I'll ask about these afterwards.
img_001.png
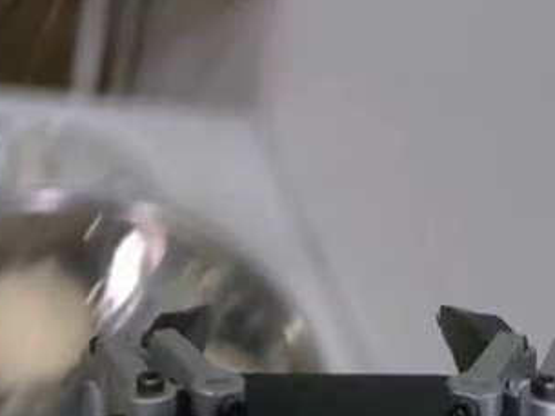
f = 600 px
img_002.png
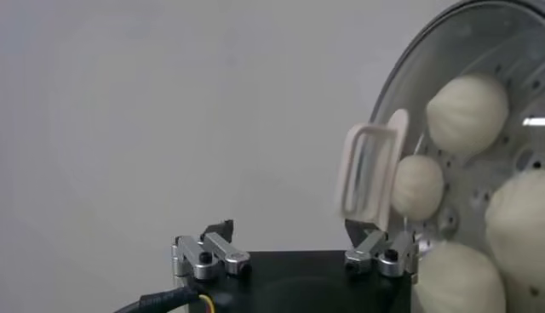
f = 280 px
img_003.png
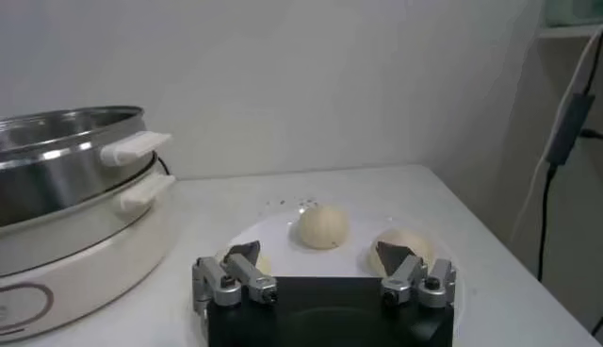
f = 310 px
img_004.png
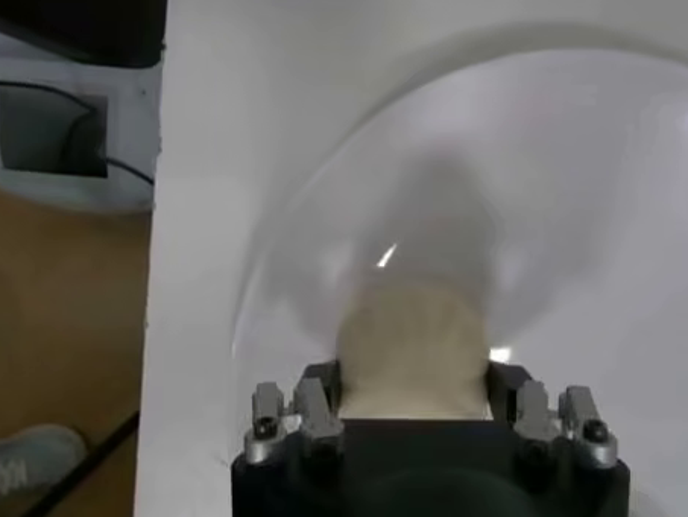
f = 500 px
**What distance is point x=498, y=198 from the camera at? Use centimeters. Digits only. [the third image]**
77.9

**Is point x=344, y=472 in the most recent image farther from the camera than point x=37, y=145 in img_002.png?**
No.

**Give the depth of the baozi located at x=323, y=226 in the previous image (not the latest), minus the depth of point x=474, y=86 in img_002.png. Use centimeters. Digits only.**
20.9

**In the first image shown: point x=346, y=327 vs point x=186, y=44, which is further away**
point x=186, y=44

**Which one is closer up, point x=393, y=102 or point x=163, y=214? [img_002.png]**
point x=393, y=102

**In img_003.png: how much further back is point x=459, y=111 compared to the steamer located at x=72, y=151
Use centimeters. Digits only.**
37.2

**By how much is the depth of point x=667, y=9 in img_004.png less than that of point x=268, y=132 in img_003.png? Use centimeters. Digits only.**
49.0

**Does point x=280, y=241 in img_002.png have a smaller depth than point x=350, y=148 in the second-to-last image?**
Yes.

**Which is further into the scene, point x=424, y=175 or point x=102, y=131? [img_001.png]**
point x=102, y=131

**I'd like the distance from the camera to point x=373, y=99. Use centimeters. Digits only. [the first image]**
67.9

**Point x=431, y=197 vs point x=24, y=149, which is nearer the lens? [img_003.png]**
point x=24, y=149

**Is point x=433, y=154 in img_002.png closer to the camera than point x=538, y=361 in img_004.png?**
No.

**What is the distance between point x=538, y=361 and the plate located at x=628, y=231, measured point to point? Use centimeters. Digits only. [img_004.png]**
7.6

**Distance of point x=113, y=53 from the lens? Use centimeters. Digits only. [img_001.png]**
160.5

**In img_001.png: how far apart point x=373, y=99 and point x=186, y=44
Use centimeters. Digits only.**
70.8

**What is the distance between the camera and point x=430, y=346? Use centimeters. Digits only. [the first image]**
57.4

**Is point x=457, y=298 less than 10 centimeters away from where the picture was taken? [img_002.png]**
No.

